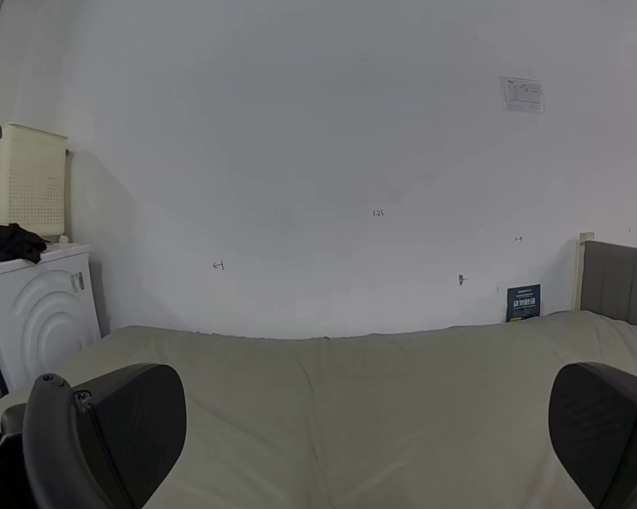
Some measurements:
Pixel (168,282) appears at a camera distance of 1.33 m.
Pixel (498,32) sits 1.04 m from the camera.
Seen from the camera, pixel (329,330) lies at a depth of 1.30 m.
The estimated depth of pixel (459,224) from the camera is 1.20 m.
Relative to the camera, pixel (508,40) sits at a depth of 1.04 m.
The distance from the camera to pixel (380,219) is 1.22 m.
